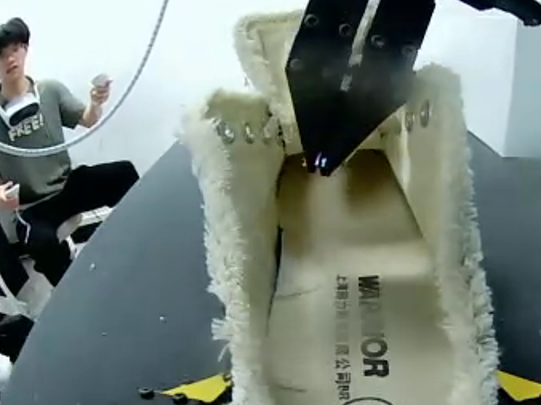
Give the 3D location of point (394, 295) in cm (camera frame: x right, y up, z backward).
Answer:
(4.5, -3.4, -11.3)

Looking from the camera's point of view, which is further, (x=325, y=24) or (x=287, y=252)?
(x=287, y=252)

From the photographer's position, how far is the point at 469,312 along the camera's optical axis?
0.225 ft

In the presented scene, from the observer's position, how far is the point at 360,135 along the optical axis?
0.379 feet

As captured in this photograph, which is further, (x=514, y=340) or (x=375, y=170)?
(x=375, y=170)

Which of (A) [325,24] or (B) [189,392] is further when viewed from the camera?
(A) [325,24]

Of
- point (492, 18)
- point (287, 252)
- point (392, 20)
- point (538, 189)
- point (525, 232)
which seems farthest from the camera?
point (492, 18)

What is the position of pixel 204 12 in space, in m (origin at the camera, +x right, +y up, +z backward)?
(-0.352, 0.846, -1.324)

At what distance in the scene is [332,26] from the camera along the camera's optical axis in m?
0.109

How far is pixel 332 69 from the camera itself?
112mm

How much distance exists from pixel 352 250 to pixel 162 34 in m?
1.599

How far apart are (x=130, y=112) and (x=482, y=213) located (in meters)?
1.718

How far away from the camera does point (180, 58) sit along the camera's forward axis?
4.721 ft

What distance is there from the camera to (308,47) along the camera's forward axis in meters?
0.112

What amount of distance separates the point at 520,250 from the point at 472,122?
22.8 cm

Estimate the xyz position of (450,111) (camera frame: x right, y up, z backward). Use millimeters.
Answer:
(51, 29, -88)

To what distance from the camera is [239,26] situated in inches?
6.11

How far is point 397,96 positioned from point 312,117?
0.103ft

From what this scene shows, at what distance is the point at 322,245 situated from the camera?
14.2 centimetres

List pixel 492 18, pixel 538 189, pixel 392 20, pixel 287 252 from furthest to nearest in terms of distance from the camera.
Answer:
pixel 492 18 > pixel 538 189 > pixel 287 252 > pixel 392 20

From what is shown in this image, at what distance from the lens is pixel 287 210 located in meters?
0.163

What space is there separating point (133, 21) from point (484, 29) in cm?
155.1

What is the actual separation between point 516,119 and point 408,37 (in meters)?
0.225
